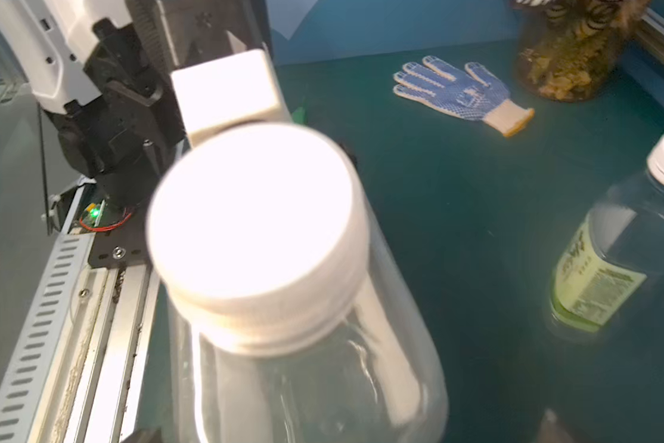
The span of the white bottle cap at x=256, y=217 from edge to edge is 0.036 m.
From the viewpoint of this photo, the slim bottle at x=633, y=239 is 0.285 m away.
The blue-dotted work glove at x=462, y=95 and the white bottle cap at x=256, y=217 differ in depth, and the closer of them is the white bottle cap.
